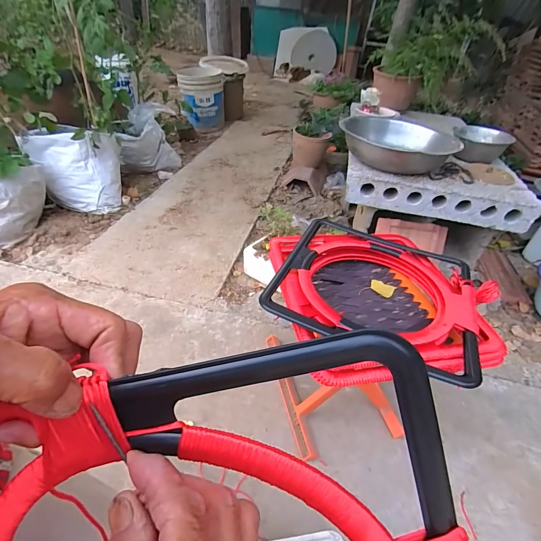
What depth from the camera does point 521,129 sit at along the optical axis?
2027 millimetres

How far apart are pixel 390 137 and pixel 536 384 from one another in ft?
2.75

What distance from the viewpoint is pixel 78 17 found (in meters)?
1.26

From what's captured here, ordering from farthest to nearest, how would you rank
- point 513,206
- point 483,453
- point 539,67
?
1. point 539,67
2. point 513,206
3. point 483,453

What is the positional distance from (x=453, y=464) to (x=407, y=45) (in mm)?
1524

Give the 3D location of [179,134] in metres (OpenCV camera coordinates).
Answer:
(-0.617, -0.925, 2.217)

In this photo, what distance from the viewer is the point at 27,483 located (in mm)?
185

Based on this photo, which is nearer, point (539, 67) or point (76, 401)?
point (76, 401)

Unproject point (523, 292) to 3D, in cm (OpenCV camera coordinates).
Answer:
(98.5, 8.5, 126.7)

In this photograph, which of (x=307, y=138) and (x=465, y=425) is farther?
(x=307, y=138)

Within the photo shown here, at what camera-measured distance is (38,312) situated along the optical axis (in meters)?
0.16

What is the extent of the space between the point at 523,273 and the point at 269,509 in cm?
137.6

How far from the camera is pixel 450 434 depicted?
76.3 centimetres

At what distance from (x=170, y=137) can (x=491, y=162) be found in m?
1.92

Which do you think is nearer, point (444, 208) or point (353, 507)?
point (353, 507)

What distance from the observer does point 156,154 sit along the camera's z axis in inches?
68.52

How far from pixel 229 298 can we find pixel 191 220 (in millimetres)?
491

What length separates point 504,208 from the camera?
829 mm

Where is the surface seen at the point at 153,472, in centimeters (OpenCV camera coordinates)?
(-5.4, 9.3, 15.0)

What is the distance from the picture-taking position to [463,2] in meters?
1.86

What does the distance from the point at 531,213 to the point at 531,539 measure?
71.1cm

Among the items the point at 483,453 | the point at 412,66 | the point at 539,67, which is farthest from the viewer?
the point at 539,67

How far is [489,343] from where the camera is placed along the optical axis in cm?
52.4
